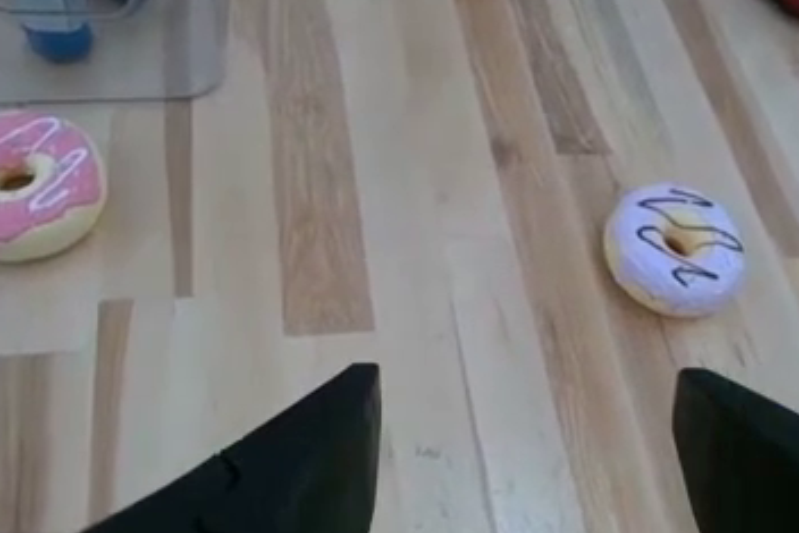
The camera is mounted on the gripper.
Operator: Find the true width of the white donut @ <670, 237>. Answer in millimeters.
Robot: 80 millimeters
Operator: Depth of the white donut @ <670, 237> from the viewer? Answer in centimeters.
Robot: 43.0 centimeters
